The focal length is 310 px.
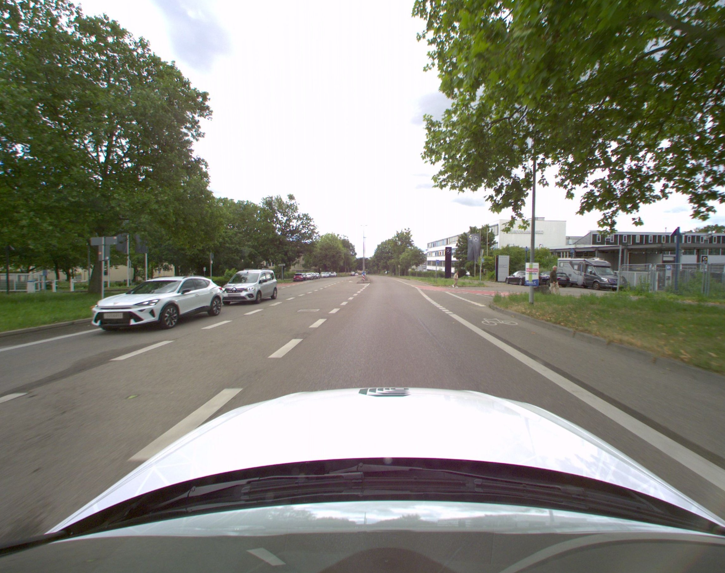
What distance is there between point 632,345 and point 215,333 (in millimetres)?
9066

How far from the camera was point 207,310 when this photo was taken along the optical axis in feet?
38.3

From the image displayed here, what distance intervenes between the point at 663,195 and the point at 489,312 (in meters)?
6.47

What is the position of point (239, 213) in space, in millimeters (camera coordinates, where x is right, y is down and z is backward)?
(-23700, -13980, -59964)

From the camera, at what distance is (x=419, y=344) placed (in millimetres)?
6332

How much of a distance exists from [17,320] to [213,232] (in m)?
14.5

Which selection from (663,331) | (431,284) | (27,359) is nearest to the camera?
(663,331)

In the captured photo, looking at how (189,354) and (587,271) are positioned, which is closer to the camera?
(189,354)

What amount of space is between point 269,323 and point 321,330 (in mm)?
2342

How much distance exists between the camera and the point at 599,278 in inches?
1019

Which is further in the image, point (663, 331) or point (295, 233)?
point (295, 233)

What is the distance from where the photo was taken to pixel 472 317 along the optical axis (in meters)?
9.82

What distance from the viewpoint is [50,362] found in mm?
5892

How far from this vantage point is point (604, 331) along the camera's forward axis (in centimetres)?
605

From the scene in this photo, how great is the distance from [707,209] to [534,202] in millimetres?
4704

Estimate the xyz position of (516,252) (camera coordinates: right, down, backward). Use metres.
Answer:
(18.82, -4.11, -36.23)

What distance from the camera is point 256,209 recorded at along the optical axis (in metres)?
60.0

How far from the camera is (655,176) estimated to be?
928 centimetres

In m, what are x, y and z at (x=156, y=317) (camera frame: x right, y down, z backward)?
(-5.67, 0.82, -8.87)

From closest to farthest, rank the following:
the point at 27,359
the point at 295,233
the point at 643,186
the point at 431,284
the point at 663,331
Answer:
1. the point at 663,331
2. the point at 27,359
3. the point at 643,186
4. the point at 431,284
5. the point at 295,233

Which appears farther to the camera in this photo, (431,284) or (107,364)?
(431,284)

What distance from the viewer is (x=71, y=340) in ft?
25.9

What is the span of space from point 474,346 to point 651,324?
4.08 m
